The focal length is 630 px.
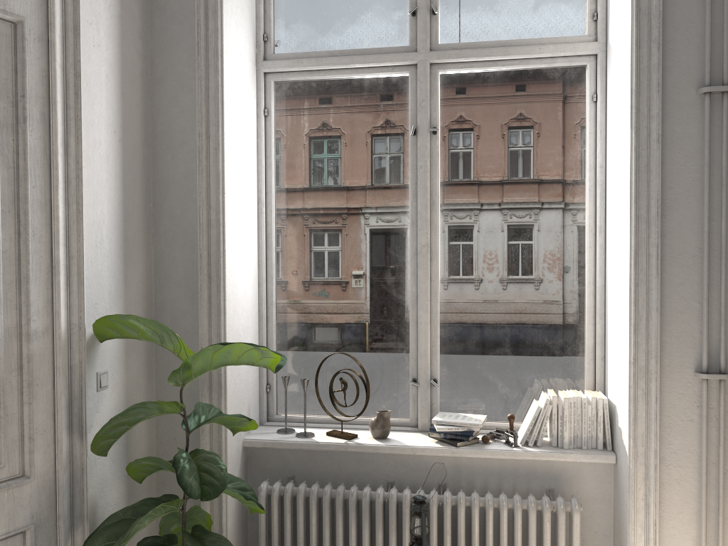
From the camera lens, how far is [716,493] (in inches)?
103

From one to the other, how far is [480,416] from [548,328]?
563mm

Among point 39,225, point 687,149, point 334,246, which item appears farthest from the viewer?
point 334,246

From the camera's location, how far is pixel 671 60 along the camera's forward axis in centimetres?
260

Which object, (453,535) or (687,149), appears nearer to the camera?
(687,149)

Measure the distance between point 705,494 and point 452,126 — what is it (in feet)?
6.66

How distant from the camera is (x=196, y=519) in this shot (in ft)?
8.83

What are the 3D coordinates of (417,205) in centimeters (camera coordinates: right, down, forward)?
(28, -37, 325)

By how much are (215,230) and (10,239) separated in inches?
36.5

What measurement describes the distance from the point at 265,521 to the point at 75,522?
0.94 meters

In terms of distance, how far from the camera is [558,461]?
2979 millimetres

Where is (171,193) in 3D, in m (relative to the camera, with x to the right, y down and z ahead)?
(-0.90, -0.40, 2.97)

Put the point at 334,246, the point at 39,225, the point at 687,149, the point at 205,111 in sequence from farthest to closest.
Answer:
the point at 334,246 → the point at 205,111 → the point at 687,149 → the point at 39,225

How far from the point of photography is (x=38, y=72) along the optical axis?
2.24 m

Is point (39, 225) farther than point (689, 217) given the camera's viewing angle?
No

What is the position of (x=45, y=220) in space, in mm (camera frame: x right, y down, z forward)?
(-1142, -207, 2263)

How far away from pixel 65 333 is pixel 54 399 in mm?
242

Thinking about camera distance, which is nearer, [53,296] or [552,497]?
[53,296]

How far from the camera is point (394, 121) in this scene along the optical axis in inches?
130

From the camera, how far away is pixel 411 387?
10.8ft

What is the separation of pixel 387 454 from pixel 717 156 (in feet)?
6.49

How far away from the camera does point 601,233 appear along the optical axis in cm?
310

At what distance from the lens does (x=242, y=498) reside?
257cm
